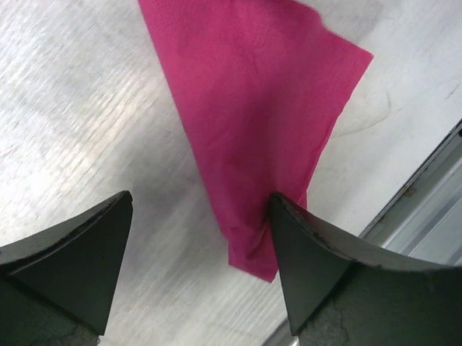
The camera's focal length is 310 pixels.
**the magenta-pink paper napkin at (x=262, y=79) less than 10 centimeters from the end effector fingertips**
Yes

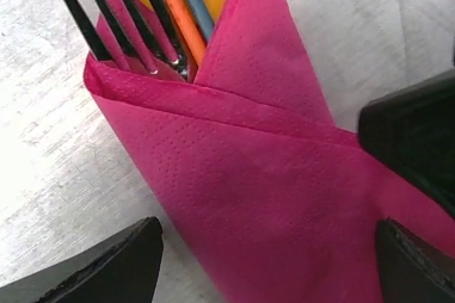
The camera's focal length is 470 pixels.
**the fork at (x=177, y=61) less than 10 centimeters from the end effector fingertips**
Yes

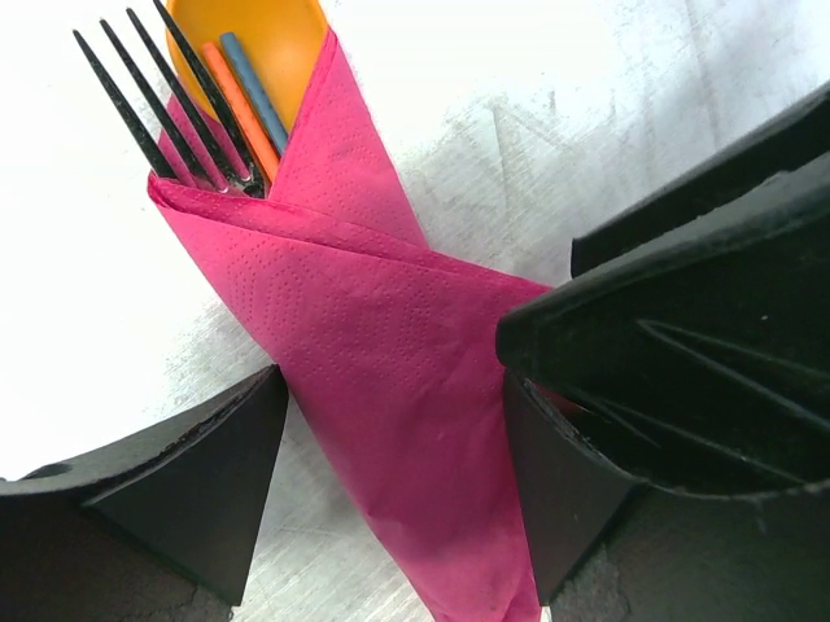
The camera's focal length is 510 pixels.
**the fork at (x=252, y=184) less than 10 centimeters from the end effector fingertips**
Yes

